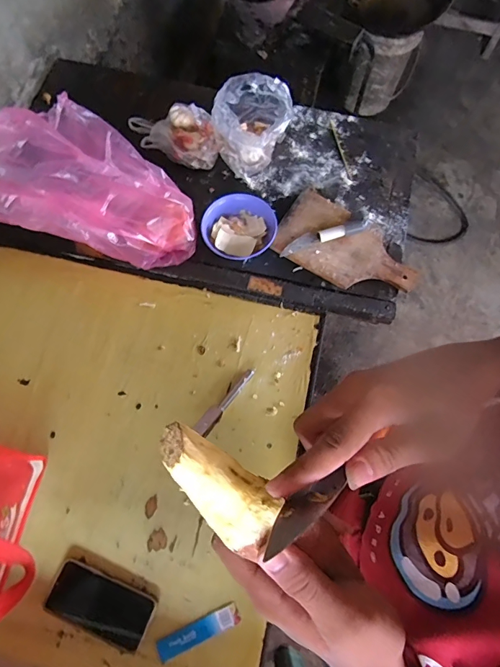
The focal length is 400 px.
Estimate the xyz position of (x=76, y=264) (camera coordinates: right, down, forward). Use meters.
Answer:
(-0.358, -0.142, 0.831)

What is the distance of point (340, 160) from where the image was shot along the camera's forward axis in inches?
36.40

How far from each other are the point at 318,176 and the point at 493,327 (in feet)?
3.338

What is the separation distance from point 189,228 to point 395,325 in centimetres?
103.8

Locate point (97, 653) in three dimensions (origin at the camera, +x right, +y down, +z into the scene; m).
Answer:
(-0.233, 0.491, 0.619)

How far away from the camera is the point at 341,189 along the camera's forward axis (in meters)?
0.890

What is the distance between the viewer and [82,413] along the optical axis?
2.423 ft

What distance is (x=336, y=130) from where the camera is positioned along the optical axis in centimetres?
95.2

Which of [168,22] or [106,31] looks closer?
[106,31]

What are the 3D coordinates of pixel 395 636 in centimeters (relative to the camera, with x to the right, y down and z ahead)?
(8.5, 17.6, 23.4)

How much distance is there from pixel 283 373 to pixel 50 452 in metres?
0.440

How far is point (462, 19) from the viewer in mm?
1958

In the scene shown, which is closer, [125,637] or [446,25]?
[125,637]

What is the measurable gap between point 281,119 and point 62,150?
0.449 meters

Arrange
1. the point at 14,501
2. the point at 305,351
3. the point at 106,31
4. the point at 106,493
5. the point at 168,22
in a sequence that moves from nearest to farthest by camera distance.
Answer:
the point at 14,501, the point at 106,493, the point at 305,351, the point at 106,31, the point at 168,22

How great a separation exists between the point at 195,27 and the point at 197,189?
121.3 centimetres

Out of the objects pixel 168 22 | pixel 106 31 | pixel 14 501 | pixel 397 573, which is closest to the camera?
pixel 397 573

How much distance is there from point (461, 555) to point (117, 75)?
1161 millimetres

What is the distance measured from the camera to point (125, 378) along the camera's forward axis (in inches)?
30.01

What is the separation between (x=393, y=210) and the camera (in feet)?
2.875

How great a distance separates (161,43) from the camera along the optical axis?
147.1cm

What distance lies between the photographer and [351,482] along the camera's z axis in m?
0.250
